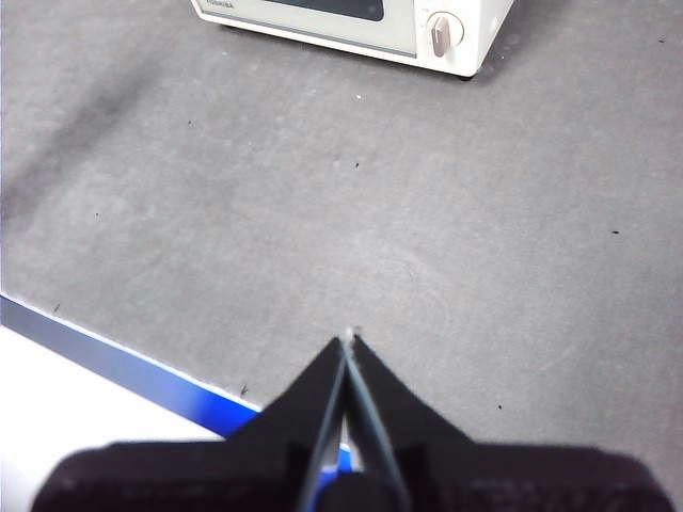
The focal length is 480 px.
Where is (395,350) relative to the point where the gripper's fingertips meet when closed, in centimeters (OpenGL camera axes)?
(3.8, -5.5, -27.0)

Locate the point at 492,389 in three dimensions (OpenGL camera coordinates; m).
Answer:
(0.112, -0.106, -0.378)

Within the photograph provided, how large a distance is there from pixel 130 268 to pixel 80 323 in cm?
6.8

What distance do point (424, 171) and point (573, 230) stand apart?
0.489ft

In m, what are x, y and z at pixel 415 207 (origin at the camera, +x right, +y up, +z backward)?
(0.063, 0.045, -0.464)

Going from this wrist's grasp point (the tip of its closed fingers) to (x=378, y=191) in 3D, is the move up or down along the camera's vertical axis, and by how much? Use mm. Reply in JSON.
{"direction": "up", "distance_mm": 89}

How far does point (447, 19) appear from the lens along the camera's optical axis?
0.444 m

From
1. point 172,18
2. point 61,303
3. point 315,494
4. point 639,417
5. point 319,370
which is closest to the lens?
point 315,494

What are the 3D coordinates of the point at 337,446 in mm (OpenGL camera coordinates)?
(-3, -45, -113)

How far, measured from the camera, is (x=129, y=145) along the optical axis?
1.849 feet

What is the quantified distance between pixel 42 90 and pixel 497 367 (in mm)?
657

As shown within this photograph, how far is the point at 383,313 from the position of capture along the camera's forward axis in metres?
0.420

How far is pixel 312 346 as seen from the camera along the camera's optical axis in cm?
41.8

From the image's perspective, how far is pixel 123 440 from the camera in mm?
408

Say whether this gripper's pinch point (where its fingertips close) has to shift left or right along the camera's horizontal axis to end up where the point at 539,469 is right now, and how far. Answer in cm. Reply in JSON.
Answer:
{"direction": "right", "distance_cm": 2.2}

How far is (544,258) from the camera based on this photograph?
1.378 feet

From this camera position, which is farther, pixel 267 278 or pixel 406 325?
pixel 267 278

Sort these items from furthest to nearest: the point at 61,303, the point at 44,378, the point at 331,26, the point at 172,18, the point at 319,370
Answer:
the point at 172,18, the point at 331,26, the point at 61,303, the point at 44,378, the point at 319,370

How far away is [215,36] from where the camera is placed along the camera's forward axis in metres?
0.630

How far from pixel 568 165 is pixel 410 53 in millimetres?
197

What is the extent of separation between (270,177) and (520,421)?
1.085 ft

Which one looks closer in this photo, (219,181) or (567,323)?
(567,323)

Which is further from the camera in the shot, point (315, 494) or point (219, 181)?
point (219, 181)

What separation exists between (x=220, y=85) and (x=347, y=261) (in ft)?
0.971

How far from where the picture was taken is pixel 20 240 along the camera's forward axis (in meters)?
0.523

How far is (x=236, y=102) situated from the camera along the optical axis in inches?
22.37

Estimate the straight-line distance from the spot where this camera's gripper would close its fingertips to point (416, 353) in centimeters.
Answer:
27.8
